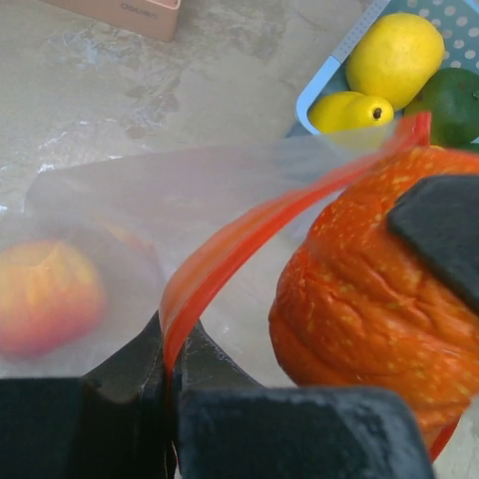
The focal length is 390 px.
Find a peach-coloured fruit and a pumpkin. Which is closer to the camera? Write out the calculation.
Peach-coloured fruit: at (37, 298), depth: about 29.3 cm
Pumpkin: at (360, 316), depth: about 8.2 cm
Comparison: 8.2 < 29.3
Closer to the camera: pumpkin
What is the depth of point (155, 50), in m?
0.354
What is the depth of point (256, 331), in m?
0.332
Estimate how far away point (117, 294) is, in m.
0.308
